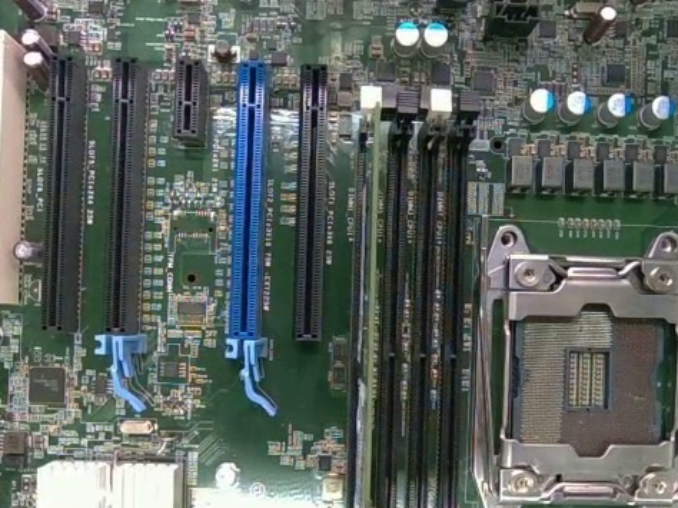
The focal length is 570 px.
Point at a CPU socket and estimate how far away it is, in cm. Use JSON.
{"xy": [590, 402], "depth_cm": 19.1}
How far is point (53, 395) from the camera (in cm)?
18.8
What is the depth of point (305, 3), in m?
0.19
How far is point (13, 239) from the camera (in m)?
0.18
